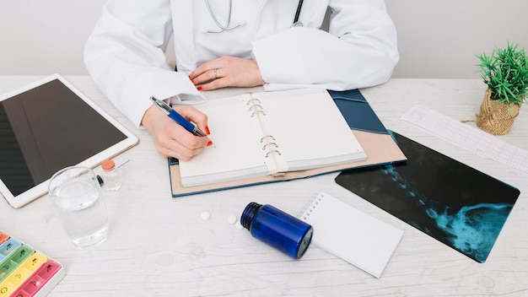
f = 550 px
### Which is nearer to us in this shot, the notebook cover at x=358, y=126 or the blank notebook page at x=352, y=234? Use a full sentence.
Of the notebook cover at x=358, y=126 and the blank notebook page at x=352, y=234, the one in front from the camera's view is the blank notebook page.

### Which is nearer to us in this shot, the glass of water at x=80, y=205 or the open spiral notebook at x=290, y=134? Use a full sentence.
Of the glass of water at x=80, y=205 and the open spiral notebook at x=290, y=134, the one in front from the camera's view is the glass of water.

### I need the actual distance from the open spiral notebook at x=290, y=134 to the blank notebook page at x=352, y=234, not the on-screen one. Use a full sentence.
A string stretched from the open spiral notebook at x=290, y=134 to the blank notebook page at x=352, y=234 would measure 18.5 centimeters.

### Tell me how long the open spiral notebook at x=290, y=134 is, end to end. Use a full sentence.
Along its longest axis, the open spiral notebook at x=290, y=134 measures 31.7 centimeters.

